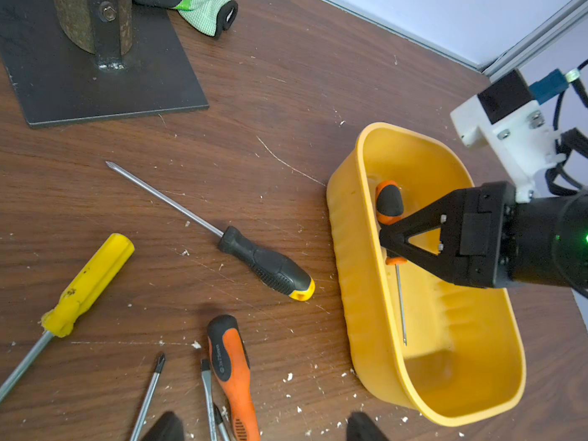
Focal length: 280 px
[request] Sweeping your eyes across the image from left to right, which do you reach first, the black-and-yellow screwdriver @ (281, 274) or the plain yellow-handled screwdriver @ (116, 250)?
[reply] the plain yellow-handled screwdriver
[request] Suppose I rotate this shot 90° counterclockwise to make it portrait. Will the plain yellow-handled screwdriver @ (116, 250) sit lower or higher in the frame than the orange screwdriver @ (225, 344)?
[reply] lower
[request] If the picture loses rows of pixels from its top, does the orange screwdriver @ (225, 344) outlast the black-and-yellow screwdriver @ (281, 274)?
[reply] yes
